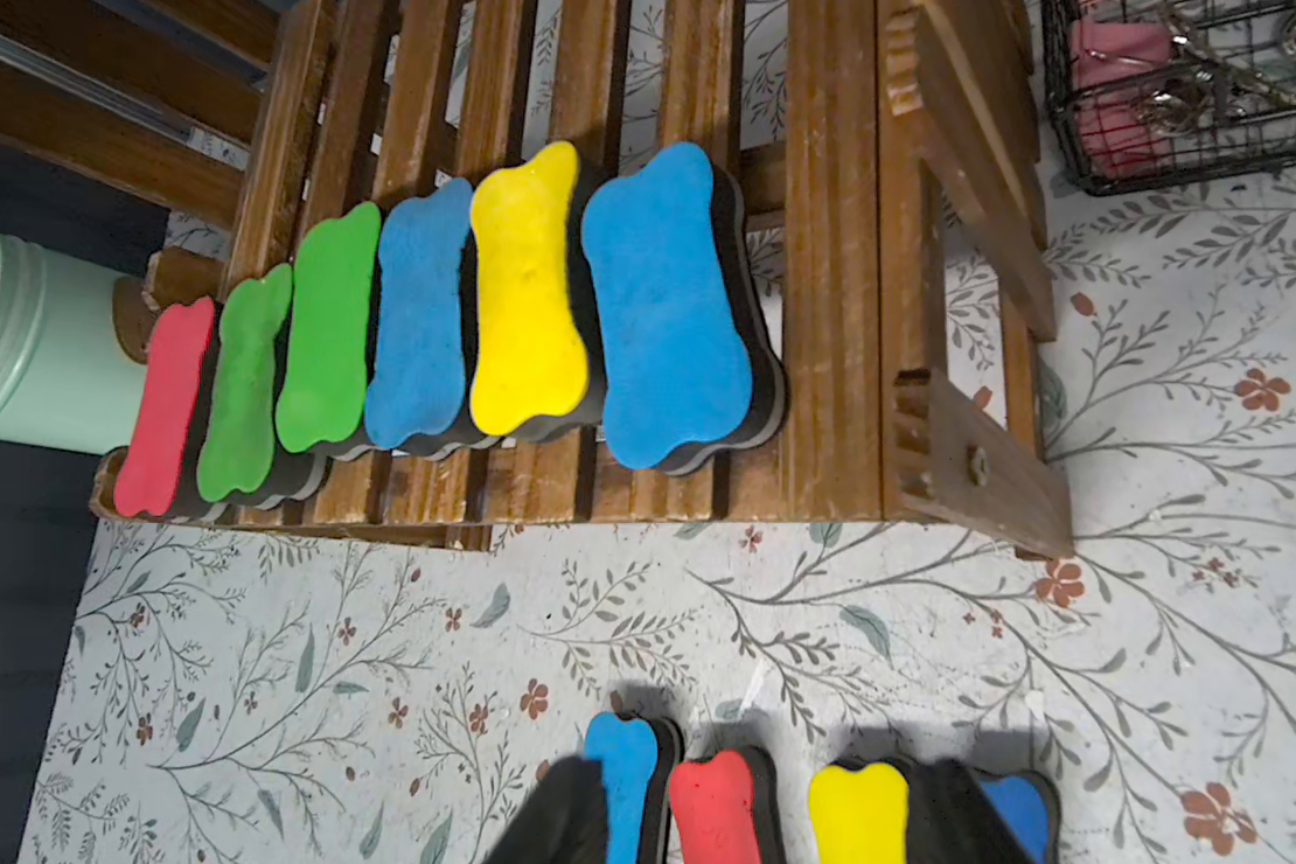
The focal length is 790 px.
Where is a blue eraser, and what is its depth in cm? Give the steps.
Location: (419, 381)
Edges: (419, 197), (419, 451)
Span in the image = 451 - 197 = 254 px
Real span ≈ 7.3 cm
Depth = focal length × real span / span in the image = 790 × 7.3 / 254 = 22.7 cm
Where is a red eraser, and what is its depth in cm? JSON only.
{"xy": [723, 789], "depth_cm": 30.0}
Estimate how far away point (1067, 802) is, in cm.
26.5
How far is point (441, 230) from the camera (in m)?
0.23
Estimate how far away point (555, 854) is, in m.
0.07
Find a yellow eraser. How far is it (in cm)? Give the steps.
Location: (536, 356)
Edges: (523, 164), (537, 418)
Span in the image = √((537 - 523)² + (418 - 164)²) = 254 px
Real span ≈ 6.8 cm
Depth = focal length × real span / span in the image = 790 × 6.8 / 254 = 21.1 cm
